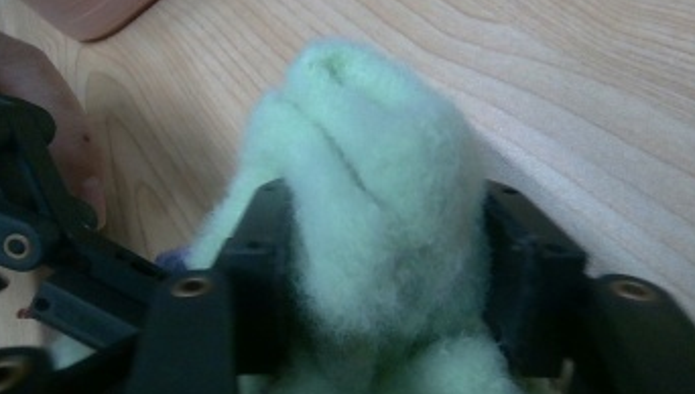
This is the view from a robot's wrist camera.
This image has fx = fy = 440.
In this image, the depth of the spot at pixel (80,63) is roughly 223mm.
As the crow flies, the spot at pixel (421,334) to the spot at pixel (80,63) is 228mm.
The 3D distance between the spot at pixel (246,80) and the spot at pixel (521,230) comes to 129mm.
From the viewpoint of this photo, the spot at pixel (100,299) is 75mm away.
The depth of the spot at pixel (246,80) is 171mm.
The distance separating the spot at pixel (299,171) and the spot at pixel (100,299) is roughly 41mm.
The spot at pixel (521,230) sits 74mm from the camera.
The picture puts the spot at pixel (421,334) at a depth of 80mm.
